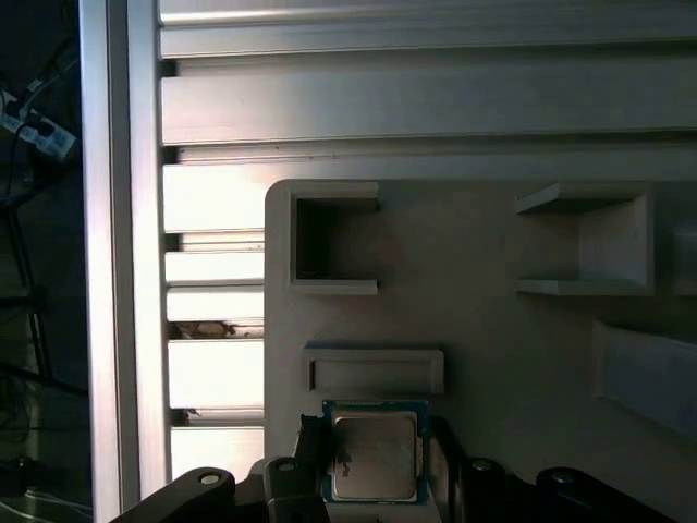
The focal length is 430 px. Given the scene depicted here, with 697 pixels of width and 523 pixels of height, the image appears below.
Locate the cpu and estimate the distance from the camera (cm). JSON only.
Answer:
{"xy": [375, 458], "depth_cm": 14.2}

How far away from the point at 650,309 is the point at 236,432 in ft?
0.621

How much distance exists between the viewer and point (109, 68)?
19.4 centimetres

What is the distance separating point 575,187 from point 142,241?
0.179 metres

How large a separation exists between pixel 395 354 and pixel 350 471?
0.162ft

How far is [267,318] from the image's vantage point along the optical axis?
18.7 cm

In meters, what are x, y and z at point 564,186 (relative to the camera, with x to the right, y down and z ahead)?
(0.075, -0.028, 0.148)

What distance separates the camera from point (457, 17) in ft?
0.626

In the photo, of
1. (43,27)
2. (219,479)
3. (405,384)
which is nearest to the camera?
(219,479)

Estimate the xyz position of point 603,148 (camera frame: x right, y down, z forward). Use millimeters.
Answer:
(113, -53, 189)

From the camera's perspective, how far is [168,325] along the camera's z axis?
0.646ft

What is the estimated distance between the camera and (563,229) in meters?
0.182

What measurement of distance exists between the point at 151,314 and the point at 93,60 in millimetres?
119

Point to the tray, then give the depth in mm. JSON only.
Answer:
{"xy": [491, 348], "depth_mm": 184}

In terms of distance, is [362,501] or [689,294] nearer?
[362,501]

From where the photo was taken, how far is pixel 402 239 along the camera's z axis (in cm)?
18.5

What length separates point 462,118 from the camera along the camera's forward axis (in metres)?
0.191

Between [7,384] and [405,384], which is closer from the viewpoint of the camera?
[405,384]

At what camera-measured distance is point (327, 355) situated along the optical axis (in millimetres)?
175
